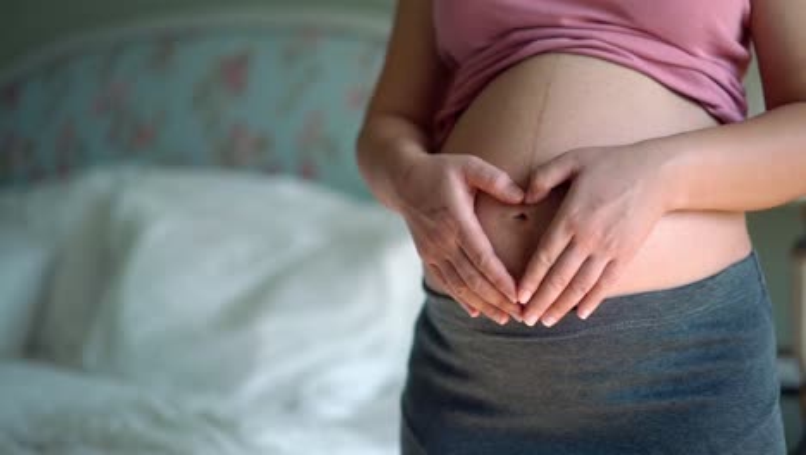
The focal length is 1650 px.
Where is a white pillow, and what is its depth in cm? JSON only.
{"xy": [252, 292], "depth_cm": 270.1}
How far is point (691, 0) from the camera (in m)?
1.482
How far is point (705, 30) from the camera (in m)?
1.493
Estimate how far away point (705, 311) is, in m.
1.460
